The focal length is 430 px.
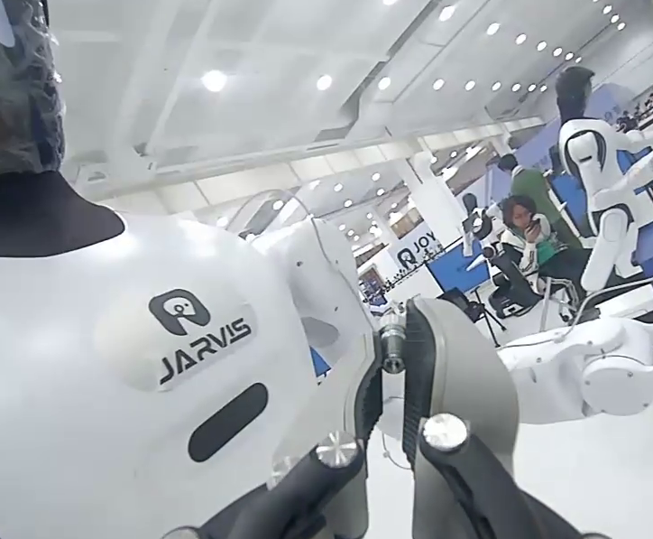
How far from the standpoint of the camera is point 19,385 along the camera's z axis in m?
0.23

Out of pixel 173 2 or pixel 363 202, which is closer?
pixel 173 2

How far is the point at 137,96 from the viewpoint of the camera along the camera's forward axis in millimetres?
4491

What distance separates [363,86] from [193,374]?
22.617 ft

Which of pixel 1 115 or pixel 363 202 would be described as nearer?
pixel 1 115

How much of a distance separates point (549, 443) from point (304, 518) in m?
2.43

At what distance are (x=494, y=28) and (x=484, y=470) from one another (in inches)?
300.53

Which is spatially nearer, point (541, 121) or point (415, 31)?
point (415, 31)

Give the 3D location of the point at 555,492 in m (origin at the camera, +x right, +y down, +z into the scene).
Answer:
(1.028, 0.973, 1.684)

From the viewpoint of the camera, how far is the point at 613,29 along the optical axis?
21.237 feet

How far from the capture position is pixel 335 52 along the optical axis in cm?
545.7

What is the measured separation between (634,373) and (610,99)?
6.72 meters

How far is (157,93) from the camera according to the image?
4600 millimetres

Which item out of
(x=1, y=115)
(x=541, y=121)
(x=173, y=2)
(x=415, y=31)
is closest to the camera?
(x=1, y=115)

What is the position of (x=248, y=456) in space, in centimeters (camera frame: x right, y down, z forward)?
(-5.1, 12.8, 29.2)

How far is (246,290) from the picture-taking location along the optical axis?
0.33 m

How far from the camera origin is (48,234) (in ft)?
1.00

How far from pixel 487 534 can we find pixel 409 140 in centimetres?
732.9

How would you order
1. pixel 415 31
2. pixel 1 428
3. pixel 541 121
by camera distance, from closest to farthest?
pixel 1 428 → pixel 415 31 → pixel 541 121

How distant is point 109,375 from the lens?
23.8cm

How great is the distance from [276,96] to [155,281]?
18.737ft

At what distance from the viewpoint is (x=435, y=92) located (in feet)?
22.23

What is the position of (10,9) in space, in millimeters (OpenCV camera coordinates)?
(-202, -167, 307)
